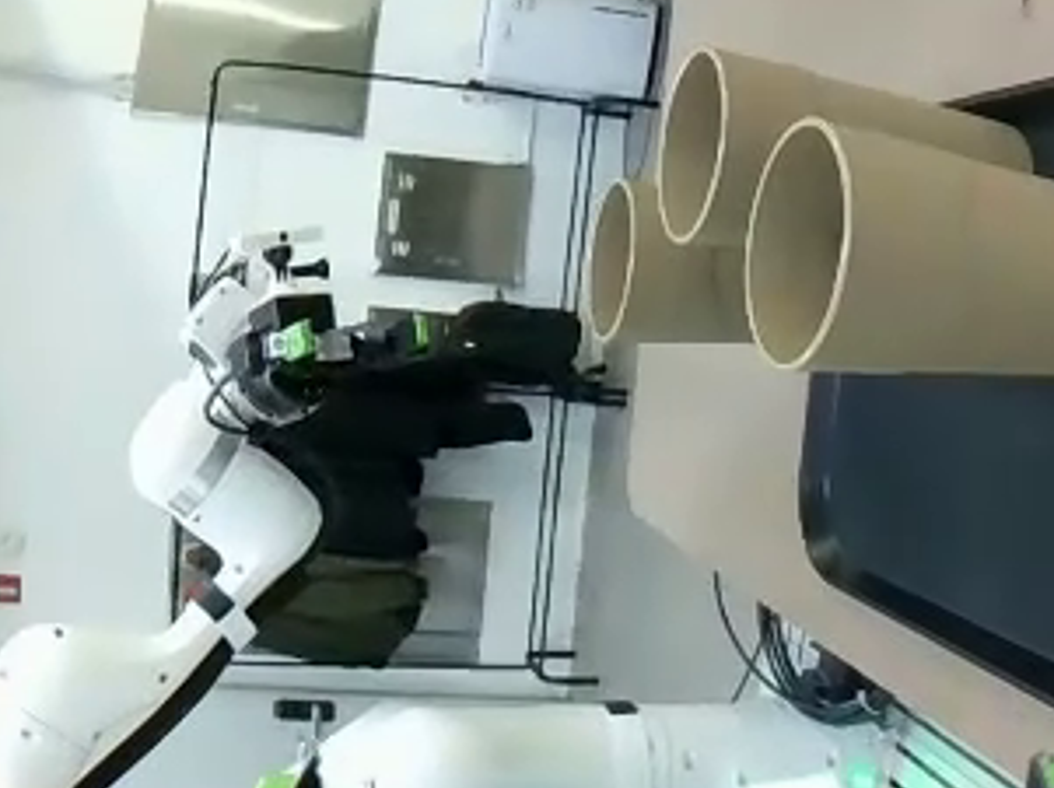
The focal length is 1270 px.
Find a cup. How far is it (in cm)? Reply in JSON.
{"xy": [898, 257], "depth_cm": 39.0}
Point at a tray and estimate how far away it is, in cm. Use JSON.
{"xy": [1006, 513], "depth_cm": 56.5}
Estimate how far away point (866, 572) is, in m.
0.69
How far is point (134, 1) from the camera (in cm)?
399.8
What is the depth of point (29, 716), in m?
0.93
